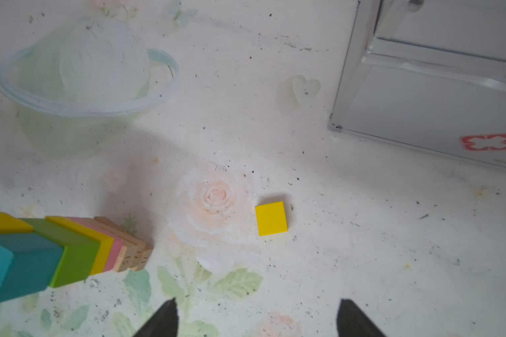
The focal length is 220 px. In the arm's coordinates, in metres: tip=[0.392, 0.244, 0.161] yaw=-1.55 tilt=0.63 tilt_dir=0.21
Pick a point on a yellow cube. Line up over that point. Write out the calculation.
Yellow cube: at (271, 214)
Where the gripper would land: (274, 257)
Gap right in the picture ≈ -0.002 m
Gap up in the picture ≈ 0.043 m
Picture right, in the arm's axes = (cos(yaw), sin(yaw)) = (cos(-1.55), sin(-1.55)) = (0.021, -1.000)
Picture up, in the arm's axes = (-sin(yaw), cos(yaw)) = (1.000, 0.021)
Move = gap right * picture right + gap up * picture up = -0.002 * (0.021, -1.000) + 0.043 * (1.000, 0.021) = (0.043, 0.003) m
New position = tip + move = (0.392, 0.244) + (0.043, 0.003) = (0.435, 0.247) m
Distance to move = sqrt(0.043^2 + 0.003^2) = 0.043 m
Already lined up (within 0.02 m)? 0.043 >= 0.02, so no
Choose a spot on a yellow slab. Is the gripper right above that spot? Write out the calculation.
Yellow slab: at (68, 224)
Where the gripper would land: (274, 257)
Gap right in the picture ≈ -0.178 m
Gap up in the picture ≈ 0.036 m
Picture right, in the arm's axes = (cos(yaw), sin(yaw)) = (cos(-1.55), sin(-1.55)) = (0.021, -1.000)
Picture up, in the arm's axes = (-sin(yaw), cos(yaw)) = (1.000, 0.021)
Move = gap right * picture right + gap up * picture up = -0.178 * (0.021, -1.000) + 0.036 * (1.000, 0.021) = (0.032, 0.179) m
New position = tip + move = (0.392, 0.244) + (0.032, 0.179) = (0.424, 0.423) m
Distance to move = sqrt(0.032^2 + 0.179^2) = 0.182 m
Lined up (within 0.02 m)? 0.182 >= 0.02, so no
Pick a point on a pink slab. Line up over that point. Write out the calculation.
Pink slab: at (114, 253)
Where the gripper would land: (274, 257)
Gap right in the picture ≈ -0.147 m
Gap up in the picture ≈ 0.010 m
Picture right, in the arm's axes = (cos(yaw), sin(yaw)) = (cos(-1.55), sin(-1.55)) = (0.021, -1.000)
Picture up, in the arm's axes = (-sin(yaw), cos(yaw)) = (1.000, 0.021)
Move = gap right * picture right + gap up * picture up = -0.147 * (0.021, -1.000) + 0.010 * (1.000, 0.021) = (0.007, 0.147) m
New position = tip + move = (0.392, 0.244) + (0.007, 0.147) = (0.399, 0.391) m
Distance to move = sqrt(0.007^2 + 0.147^2) = 0.147 m
Already lined up (within 0.02 m)? 0.147 >= 0.02, so no
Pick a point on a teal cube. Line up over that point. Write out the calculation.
Teal cube: at (8, 269)
Where the gripper would land: (274, 257)
Gap right in the picture ≈ -0.146 m
Gap up in the picture ≈ 0.012 m (measured parallel to the ground, though from here the point appears below the landing spot)
Picture right, in the arm's axes = (cos(yaw), sin(yaw)) = (cos(-1.55), sin(-1.55)) = (0.021, -1.000)
Picture up, in the arm's axes = (-sin(yaw), cos(yaw)) = (1.000, 0.021)
Move = gap right * picture right + gap up * picture up = -0.146 * (0.021, -1.000) + 0.012 * (1.000, 0.021) = (0.009, 0.146) m
New position = tip + move = (0.392, 0.244) + (0.009, 0.146) = (0.401, 0.390) m
Distance to move = sqrt(0.009^2 + 0.146^2) = 0.146 m
Already lined up (within 0.02 m)? 0.146 >= 0.02, so no
